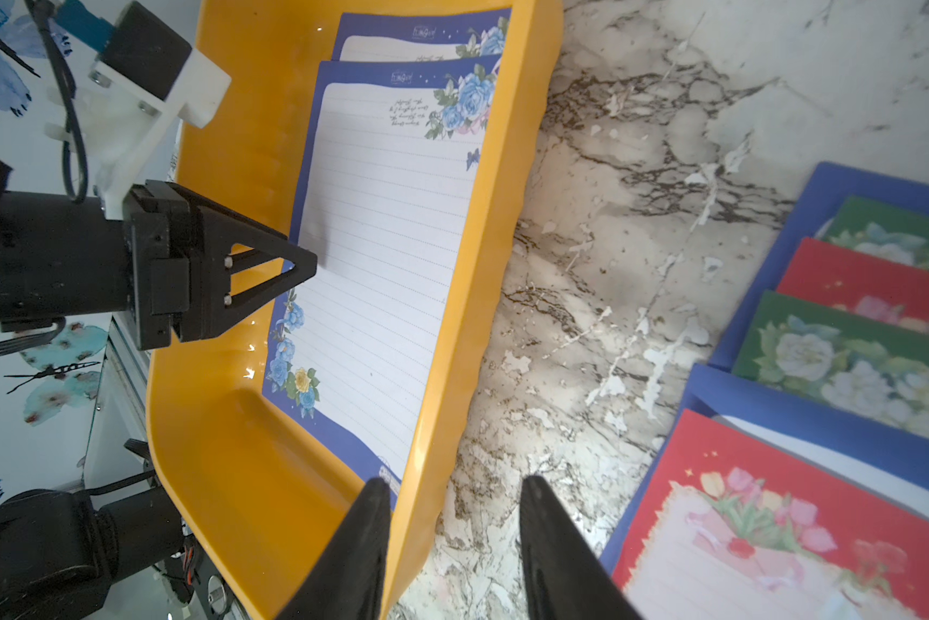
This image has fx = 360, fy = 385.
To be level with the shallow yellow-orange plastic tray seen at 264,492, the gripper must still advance 10.6cm.
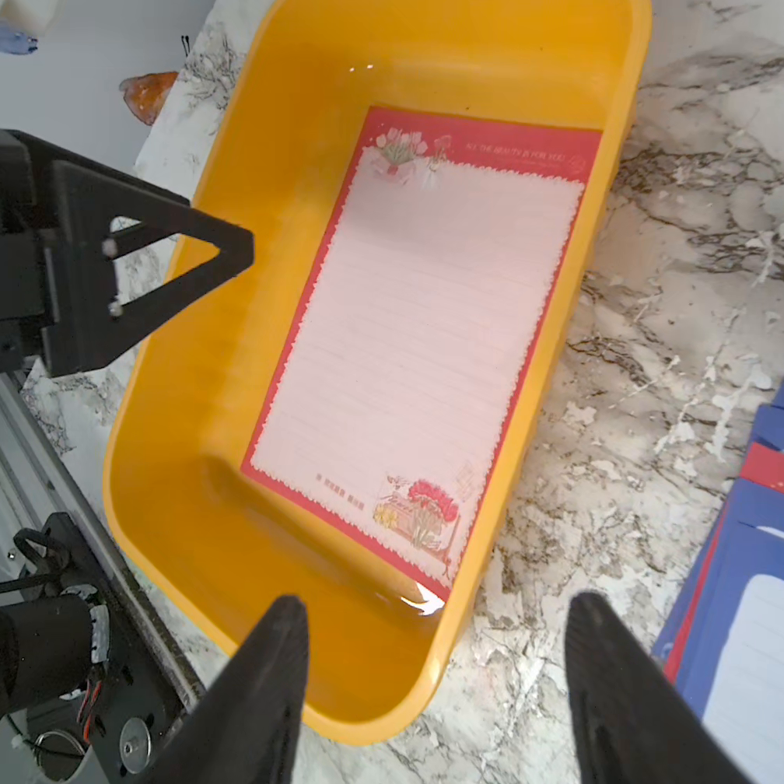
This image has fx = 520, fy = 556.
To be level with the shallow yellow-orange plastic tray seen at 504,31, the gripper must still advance 27.7cm.
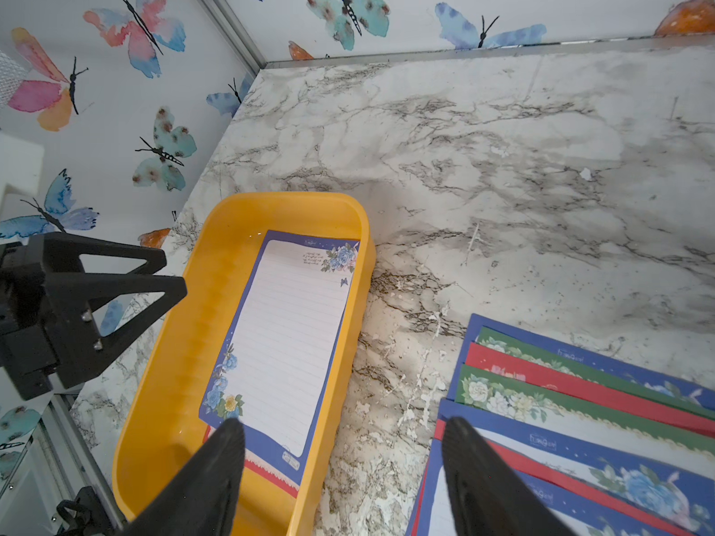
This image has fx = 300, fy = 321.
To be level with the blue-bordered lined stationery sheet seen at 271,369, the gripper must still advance 20.6cm.
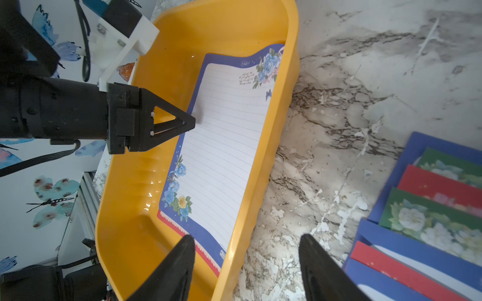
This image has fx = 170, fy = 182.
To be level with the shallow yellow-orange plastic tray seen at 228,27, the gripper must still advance 18.4cm.
